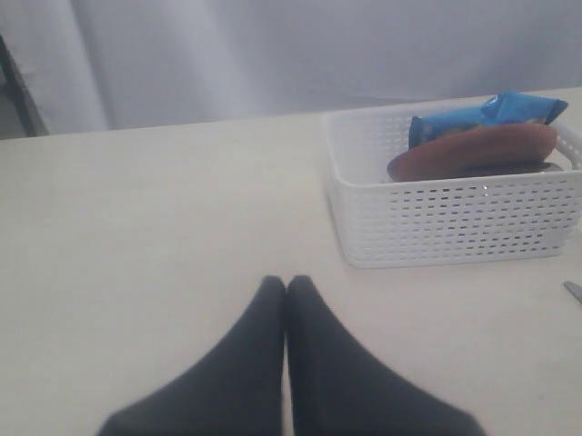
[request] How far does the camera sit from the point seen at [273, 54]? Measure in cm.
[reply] About 77.7cm
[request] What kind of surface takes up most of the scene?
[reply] A pale, flat tabletop
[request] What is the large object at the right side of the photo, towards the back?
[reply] It is a white basket with small holes in its sides, holding a few items.
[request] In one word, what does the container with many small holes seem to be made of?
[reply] Plastic
